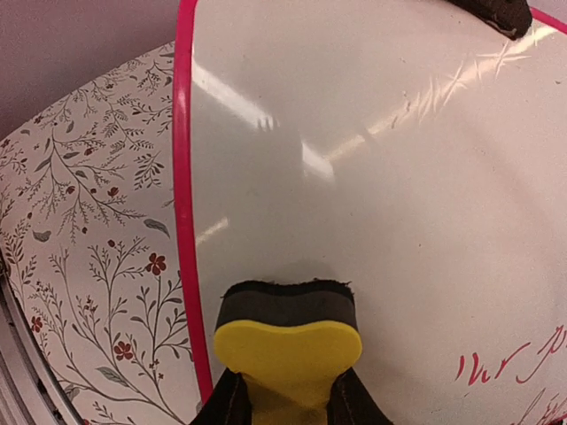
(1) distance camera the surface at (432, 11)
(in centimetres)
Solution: Close to 8.5 cm.
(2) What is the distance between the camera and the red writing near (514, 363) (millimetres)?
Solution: I'd estimate 117 mm.
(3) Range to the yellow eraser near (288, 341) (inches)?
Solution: Close to 2.6 in.
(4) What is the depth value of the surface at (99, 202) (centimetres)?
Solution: Close to 26.1 cm.
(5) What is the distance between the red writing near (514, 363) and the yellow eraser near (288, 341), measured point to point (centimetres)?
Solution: They're about 14.3 cm apart.
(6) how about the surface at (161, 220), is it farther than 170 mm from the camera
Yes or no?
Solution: yes
